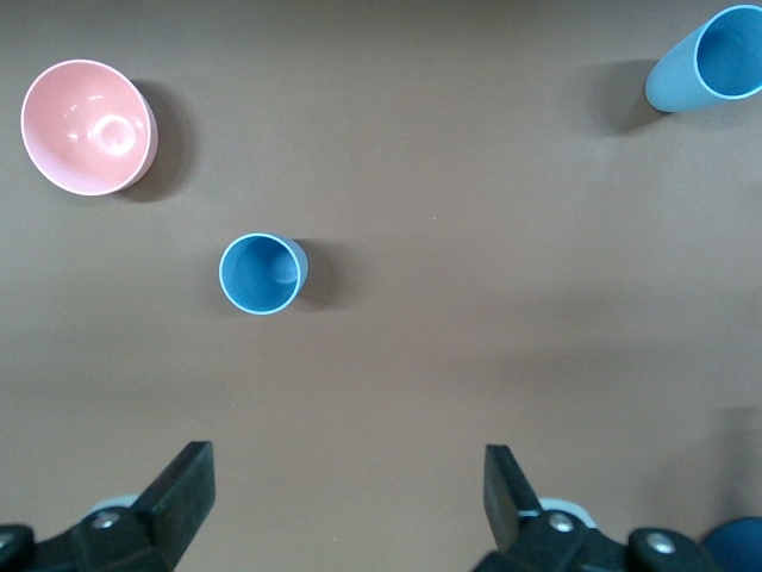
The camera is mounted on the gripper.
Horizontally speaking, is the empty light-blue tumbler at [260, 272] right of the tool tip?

no

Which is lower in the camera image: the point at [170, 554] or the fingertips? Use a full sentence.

The point at [170, 554] is lower in the camera image.

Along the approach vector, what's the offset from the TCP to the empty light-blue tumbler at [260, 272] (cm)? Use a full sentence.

Only counting the approach direction, the empty light-blue tumbler at [260, 272] is forward of the fingertip plane by 37.1 cm.

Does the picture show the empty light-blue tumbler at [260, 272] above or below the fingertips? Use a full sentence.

The empty light-blue tumbler at [260, 272] appears above the fingertips in the picture.

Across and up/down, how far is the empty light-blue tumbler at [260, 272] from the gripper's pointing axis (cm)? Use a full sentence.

The sideways and vertical offset from the gripper's axis to the empty light-blue tumbler at [260, 272] is 12.7 cm to the left and 3.5 cm up.

